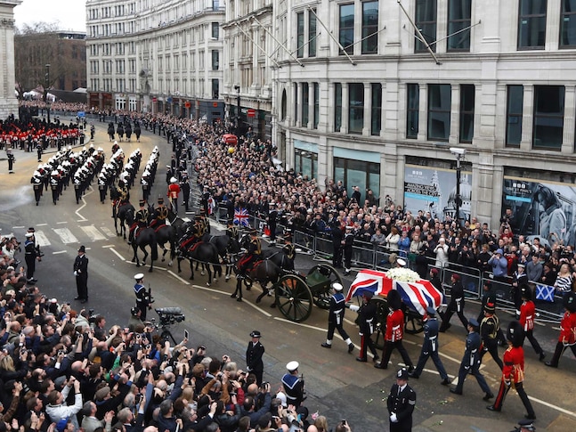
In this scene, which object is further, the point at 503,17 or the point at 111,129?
the point at 111,129

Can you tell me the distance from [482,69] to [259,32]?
34.9m

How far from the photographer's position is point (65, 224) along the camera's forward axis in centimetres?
3054

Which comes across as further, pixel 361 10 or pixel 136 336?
pixel 361 10

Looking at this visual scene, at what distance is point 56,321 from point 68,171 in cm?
2703

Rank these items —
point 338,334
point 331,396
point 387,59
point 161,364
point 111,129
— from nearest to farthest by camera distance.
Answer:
point 161,364 < point 331,396 < point 338,334 < point 387,59 < point 111,129

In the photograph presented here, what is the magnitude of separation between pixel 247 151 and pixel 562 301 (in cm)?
2867

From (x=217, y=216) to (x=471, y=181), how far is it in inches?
455

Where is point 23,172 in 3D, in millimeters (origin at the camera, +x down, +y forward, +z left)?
(-2937, 45305, 17788)

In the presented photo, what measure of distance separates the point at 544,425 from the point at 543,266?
7107 millimetres

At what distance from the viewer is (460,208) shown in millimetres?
27607

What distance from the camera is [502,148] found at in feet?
85.4

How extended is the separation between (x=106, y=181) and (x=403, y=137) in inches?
651

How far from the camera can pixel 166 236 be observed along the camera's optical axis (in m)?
23.2

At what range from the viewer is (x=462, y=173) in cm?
2748

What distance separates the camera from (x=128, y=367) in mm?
10953

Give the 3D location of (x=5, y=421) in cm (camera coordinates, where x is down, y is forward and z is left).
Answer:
(280, 916, 384)

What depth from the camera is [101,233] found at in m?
29.0

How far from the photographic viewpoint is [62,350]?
11870mm

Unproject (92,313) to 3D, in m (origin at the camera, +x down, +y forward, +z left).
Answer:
(2.21, 15.39, 4.45)

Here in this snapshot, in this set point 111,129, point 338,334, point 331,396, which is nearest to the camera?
point 331,396

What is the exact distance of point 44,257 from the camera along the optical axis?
81.7ft

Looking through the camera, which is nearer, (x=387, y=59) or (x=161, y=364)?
(x=161, y=364)
